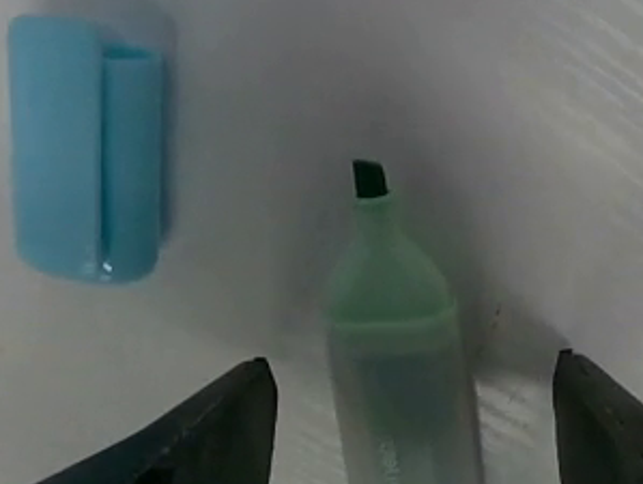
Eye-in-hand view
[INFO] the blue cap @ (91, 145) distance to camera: 14 cm.
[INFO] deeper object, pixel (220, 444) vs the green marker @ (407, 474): The green marker @ (407, 474).
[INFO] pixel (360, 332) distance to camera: 14 cm.
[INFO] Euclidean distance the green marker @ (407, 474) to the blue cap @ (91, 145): 8 cm.
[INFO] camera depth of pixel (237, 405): 13 cm.
